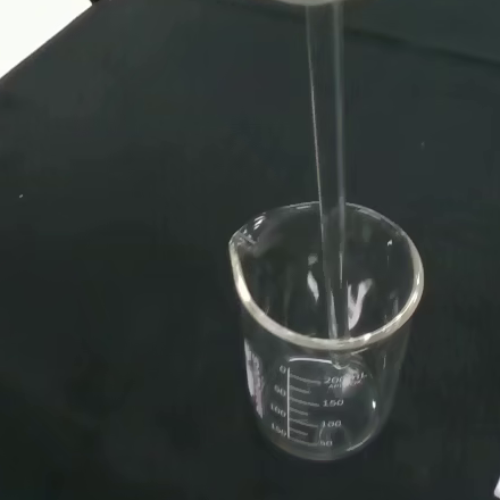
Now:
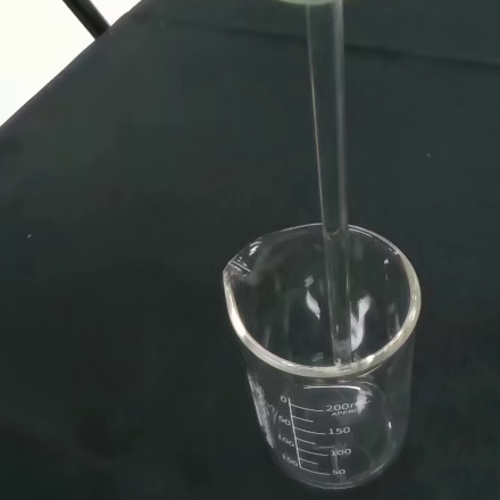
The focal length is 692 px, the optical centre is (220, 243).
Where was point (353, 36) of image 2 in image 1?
[355, 22]
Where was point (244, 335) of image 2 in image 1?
[249, 302]
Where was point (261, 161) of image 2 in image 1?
[258, 139]
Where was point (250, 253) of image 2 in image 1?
[255, 227]
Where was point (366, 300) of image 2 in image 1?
[366, 282]
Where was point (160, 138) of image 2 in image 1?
[157, 107]
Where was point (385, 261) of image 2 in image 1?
[389, 243]
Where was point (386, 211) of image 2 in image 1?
[380, 197]
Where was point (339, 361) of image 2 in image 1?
[335, 337]
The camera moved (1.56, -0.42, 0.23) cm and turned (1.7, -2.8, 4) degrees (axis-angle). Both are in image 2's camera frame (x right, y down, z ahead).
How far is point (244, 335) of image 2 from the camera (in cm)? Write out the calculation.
In image 1: (249, 302)
Lens distortion: small
With the camera's turn undone = (249, 302) rotated by (-1.7, 2.8, -4) degrees = (288, 320)
Parallax in x = 288 - 244 = 44 px
Pixels from centre = 288 - 220 = 68 px
Depth = (focal length * move right - pixels from centre * move ahead) / parallax = (692 * 1.56 - 68 * 0.23) / 44 = (1079.52 - 15.64) / 44 = 1063.88 / 44 = 24.2 cm
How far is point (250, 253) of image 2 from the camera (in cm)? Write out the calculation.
In image 1: (255, 227)
Lens distortion: small
With the camera's turn undone = (255, 227) rotated by (-1.7, 2.8, -4) degrees = (288, 244)
Parallax in x = 288 - 250 = 38 px
Pixels from centre = 288 - 220 = 68 px
Depth = (focal length * move right - pixels from centre * move ahead) / parallax = (692 * 1.56 - 68 * 0.23) / 38 = (1079.52 - 15.64) / 38 = 1063.88 / 38 = 28.0 cm
